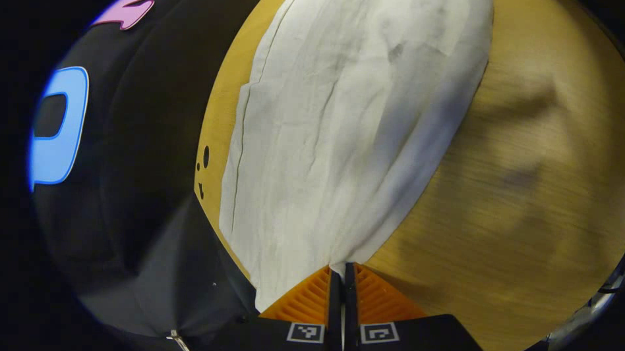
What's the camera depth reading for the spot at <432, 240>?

103 mm

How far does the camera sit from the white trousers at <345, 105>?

146 mm

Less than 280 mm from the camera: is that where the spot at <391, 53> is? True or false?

true

